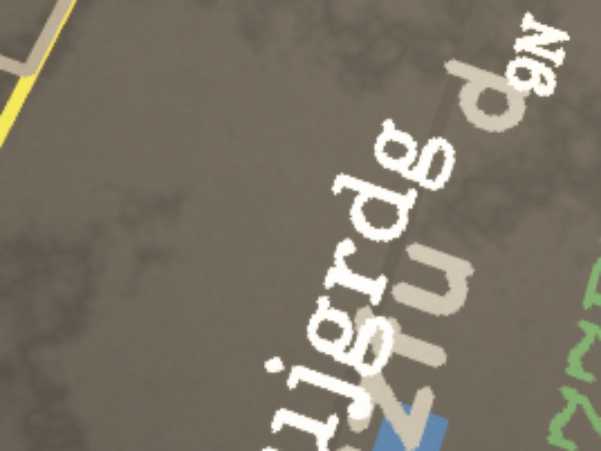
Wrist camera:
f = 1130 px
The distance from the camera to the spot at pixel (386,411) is 20.9 cm.
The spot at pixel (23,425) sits 20.6 cm from the camera.
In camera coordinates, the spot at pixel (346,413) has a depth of 20.8 cm.
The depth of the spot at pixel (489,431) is 20.8 cm.
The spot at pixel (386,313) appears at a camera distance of 21.4 cm.
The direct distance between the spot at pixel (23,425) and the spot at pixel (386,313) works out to 6.7 cm.
